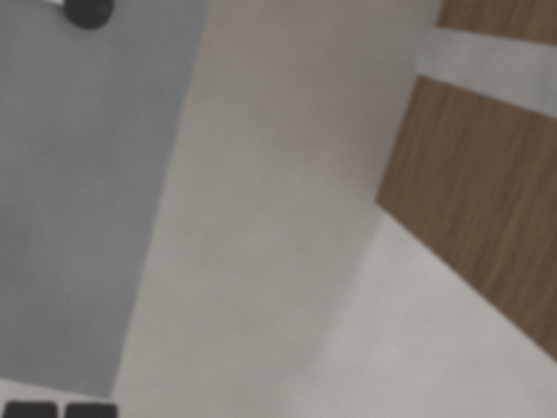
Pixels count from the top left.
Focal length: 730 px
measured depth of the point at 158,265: 0.982 m
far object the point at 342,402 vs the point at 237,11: the point at 342,402
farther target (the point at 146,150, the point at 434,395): the point at 434,395
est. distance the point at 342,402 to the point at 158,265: 0.341 m
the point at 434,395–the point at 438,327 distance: 0.109 m
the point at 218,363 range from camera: 1.044 m
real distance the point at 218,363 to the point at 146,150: 0.772 m
